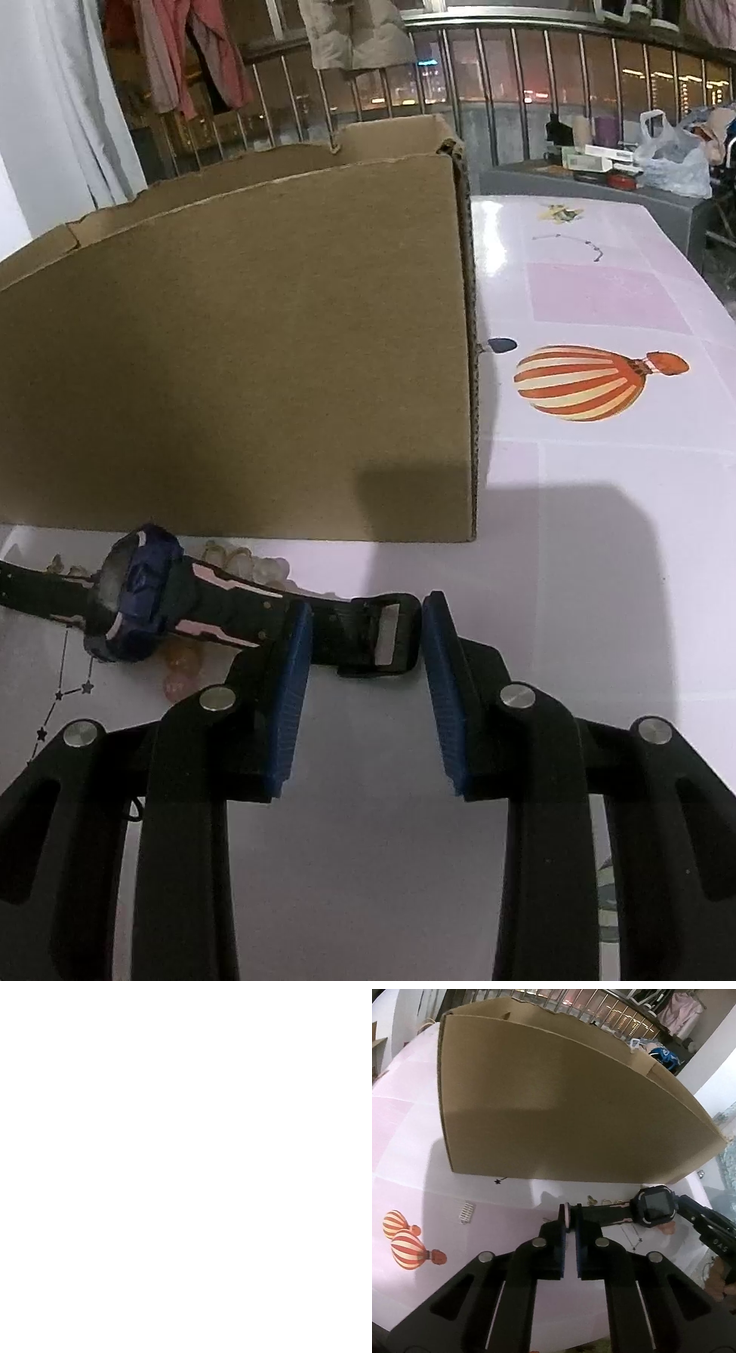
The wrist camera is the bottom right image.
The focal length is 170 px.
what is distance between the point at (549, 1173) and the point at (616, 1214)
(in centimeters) 6.6 centimeters.
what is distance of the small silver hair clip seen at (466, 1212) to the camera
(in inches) 3.9 inches.
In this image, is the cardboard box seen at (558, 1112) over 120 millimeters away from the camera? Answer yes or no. No.
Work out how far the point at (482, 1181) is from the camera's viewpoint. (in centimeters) 11.4 centimeters.
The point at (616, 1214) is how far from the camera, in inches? 5.3 inches.
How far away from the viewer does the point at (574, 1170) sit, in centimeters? 12.9 centimeters.
